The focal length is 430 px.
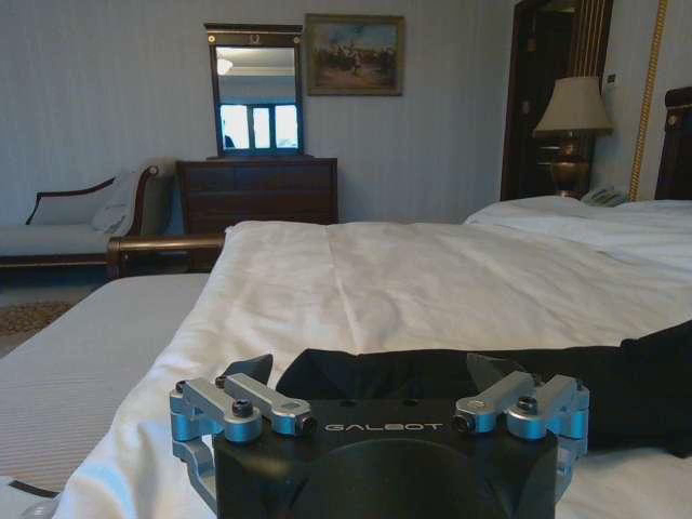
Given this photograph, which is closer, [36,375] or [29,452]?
[29,452]

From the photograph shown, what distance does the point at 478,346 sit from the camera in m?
0.647

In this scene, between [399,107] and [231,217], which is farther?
[399,107]

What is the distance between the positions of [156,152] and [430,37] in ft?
8.030

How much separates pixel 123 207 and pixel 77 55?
130.2 centimetres

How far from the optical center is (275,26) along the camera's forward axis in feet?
10.832

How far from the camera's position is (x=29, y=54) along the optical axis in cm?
314.6

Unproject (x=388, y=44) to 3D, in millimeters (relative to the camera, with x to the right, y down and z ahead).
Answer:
(329, -1813, 3490)

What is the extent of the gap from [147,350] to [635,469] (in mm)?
969

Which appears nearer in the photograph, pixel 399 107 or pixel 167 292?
pixel 167 292

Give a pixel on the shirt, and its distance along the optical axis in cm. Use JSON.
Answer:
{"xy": [433, 373], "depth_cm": 49.2}

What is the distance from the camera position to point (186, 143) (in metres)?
3.451

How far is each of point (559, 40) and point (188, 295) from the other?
3432 mm

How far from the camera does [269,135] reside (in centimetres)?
350.9

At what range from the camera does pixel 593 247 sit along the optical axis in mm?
1218

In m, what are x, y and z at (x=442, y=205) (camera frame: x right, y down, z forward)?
(0.859, -0.545, 3.899)

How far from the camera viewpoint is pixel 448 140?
3.761m

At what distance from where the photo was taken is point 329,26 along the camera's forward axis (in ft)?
11.106
